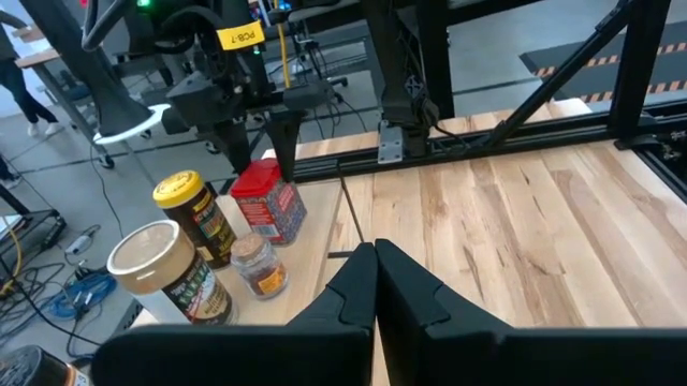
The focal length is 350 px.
Prompt: what's the forward distance to the tan-lidded jar seen at [158, 267] from the fingertips along the tool axis
Response: approx. 124 mm

Prompt: Left or right: where is the tan-lidded jar seen at [158, 267] relative to the jaws?
Response: left

